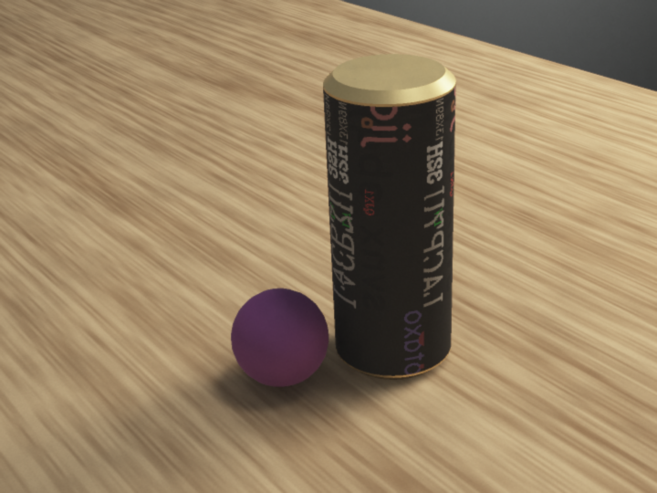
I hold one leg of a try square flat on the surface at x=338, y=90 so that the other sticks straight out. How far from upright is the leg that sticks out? about 45 deg
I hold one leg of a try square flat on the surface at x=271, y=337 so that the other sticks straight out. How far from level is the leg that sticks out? about 33 deg
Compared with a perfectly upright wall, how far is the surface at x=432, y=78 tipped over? about 88 deg
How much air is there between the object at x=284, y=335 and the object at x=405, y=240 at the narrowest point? about 0.2 inches
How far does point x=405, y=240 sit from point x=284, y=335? about 2.5 inches
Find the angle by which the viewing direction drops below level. about 28 deg
